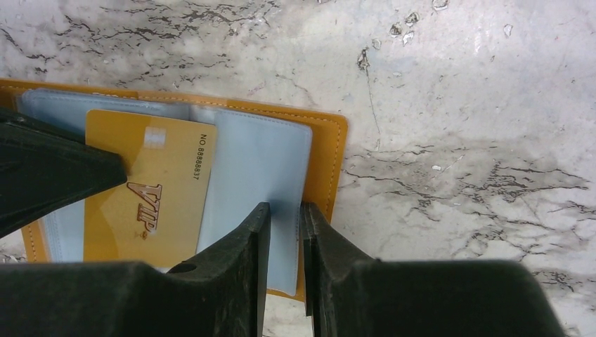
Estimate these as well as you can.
> Distance of the golden credit card at (152, 189) from the lens, in centimetres? Digits only.
14.8
> Distance of point (214, 183) from the lens, in centimetres? Digits only.
15.6
> Distance of point (123, 140) from the lens, in centimetres? Digits only.
13.6
> Distance of point (430, 47) from the lens, in centimetres? Digits only.
12.4
> Distance of point (101, 19) from the lens, in centimetres? Digits only.
14.4
> Distance of point (451, 221) from the lens, in centimetres? Digits only.
14.6
> Any idea how far the golden credit card at (152, 189) is from point (214, 183), in centimetres? Digits only.
2.9
> Along the viewing direction, how far away is point (204, 237), in centimetres? Digits only.
16.6
